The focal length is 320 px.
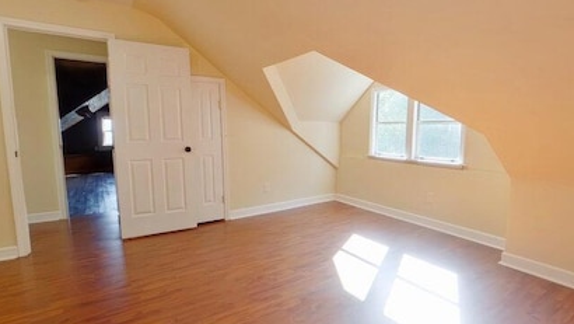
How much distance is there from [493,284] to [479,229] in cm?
96

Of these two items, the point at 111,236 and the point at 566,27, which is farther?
the point at 111,236

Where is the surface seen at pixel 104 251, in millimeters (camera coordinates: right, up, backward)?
(-1760, -871, -3271)

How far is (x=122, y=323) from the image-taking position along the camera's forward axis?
2.10m

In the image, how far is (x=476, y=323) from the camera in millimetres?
1977

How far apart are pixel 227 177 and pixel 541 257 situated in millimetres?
3381

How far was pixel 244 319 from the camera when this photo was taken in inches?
82.8

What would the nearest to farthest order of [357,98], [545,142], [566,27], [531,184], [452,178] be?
[566,27], [545,142], [531,184], [452,178], [357,98]

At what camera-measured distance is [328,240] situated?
344cm

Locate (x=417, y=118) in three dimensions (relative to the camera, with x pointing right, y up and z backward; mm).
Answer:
(1625, 535, -3889)

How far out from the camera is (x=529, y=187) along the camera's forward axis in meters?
2.63

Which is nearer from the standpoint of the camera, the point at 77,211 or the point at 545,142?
the point at 545,142

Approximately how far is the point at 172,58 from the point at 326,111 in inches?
83.4

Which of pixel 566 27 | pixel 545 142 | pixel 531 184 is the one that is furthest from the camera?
pixel 531 184

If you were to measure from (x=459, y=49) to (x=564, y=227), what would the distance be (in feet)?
5.96

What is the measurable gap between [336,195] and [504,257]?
8.88ft

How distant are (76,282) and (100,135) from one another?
775cm

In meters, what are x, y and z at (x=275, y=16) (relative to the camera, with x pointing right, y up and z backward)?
(-0.08, 1.11, -2.47)

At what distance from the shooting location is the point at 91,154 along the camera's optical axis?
9.08 m

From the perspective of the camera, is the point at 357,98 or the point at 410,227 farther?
the point at 357,98

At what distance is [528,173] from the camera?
2.56 metres

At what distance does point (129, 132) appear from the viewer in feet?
11.5

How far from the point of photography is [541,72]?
1.66 m
